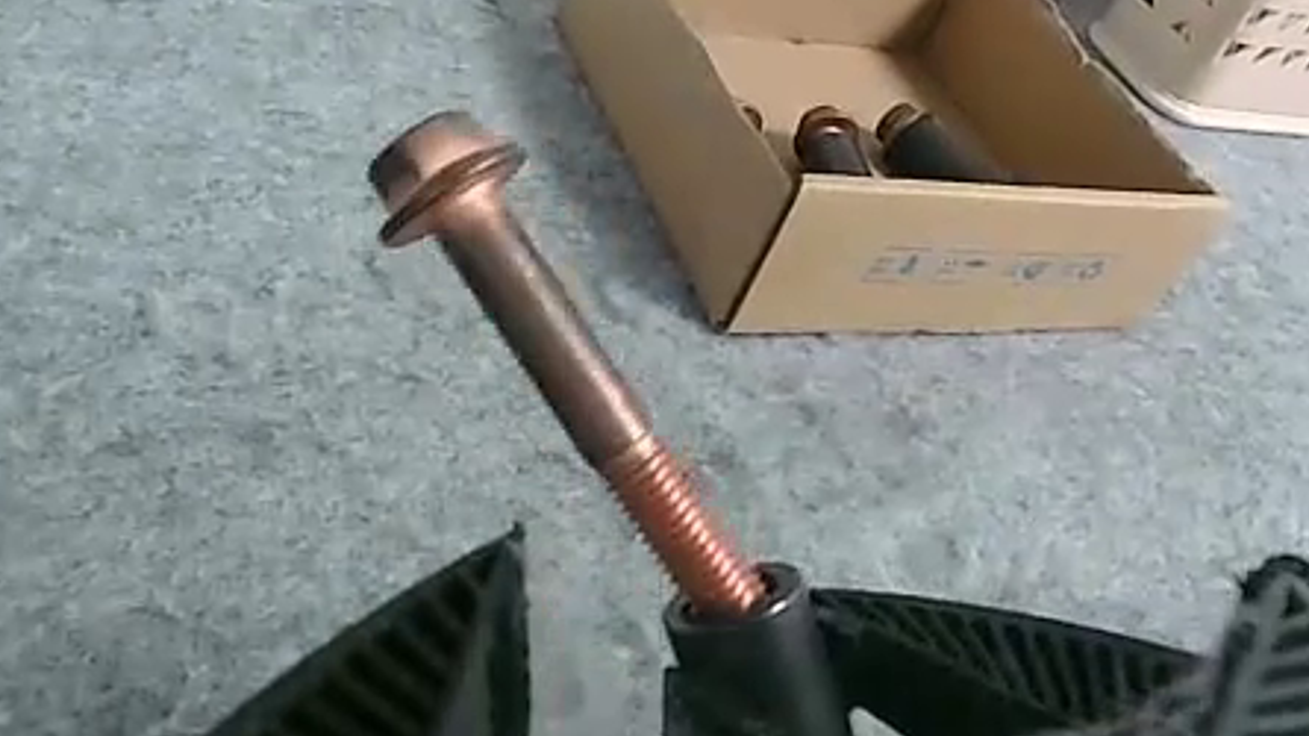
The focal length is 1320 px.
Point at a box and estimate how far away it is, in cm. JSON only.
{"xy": [713, 4], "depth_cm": 45.3}
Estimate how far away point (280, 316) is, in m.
0.30
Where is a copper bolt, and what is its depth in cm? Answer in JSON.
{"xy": [439, 181], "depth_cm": 15.2}
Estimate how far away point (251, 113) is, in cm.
35.5
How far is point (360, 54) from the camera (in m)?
0.39
